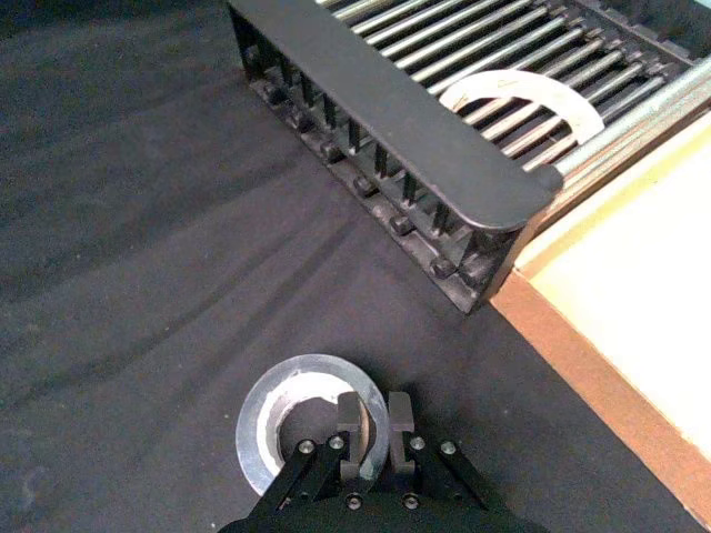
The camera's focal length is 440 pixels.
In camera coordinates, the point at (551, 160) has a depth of 9.8 in.
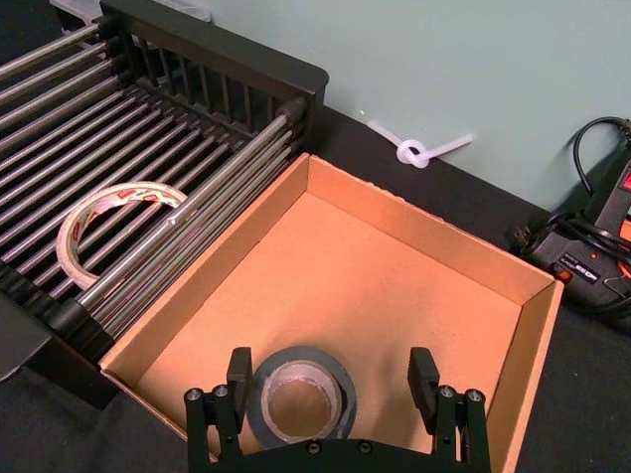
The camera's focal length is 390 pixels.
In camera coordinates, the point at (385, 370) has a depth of 9.7 in.
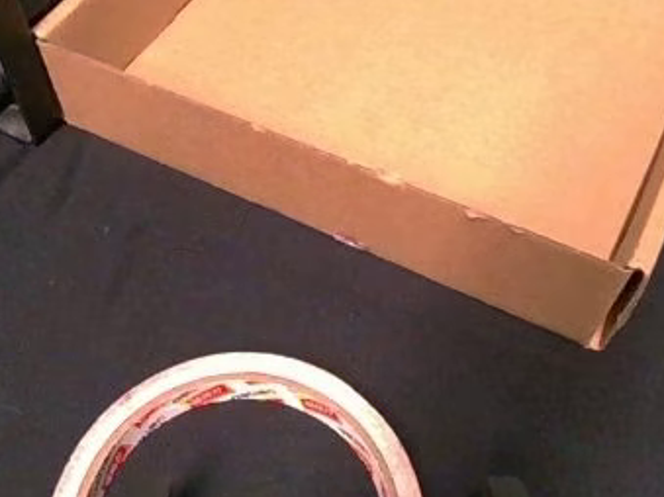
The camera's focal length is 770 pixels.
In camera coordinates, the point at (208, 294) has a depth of 9.2 in.
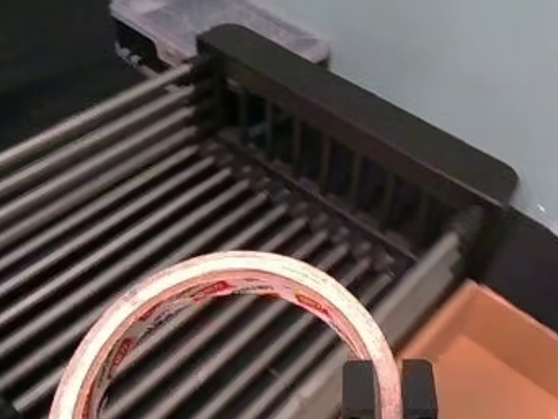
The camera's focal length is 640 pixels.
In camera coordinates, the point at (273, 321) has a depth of 13.5 in.
